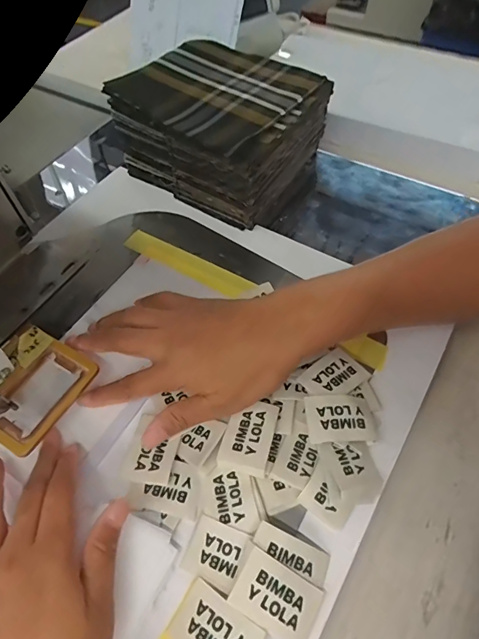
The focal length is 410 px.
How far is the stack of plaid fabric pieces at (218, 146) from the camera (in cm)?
43.0
